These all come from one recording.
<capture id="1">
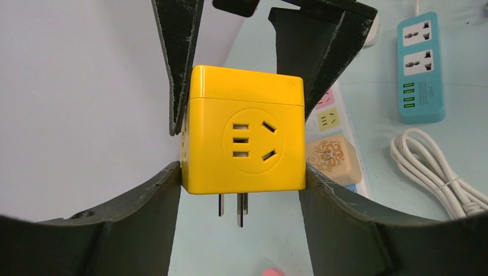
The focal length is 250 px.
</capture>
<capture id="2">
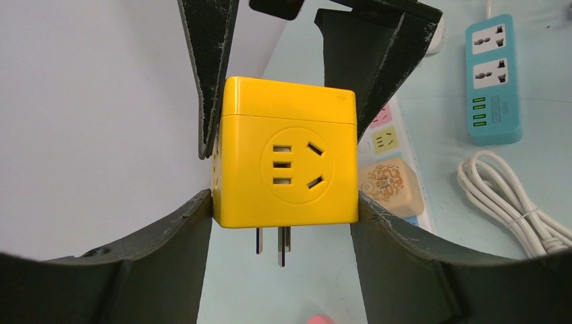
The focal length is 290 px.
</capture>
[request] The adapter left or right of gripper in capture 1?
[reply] right
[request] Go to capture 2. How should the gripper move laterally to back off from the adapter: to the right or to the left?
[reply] left
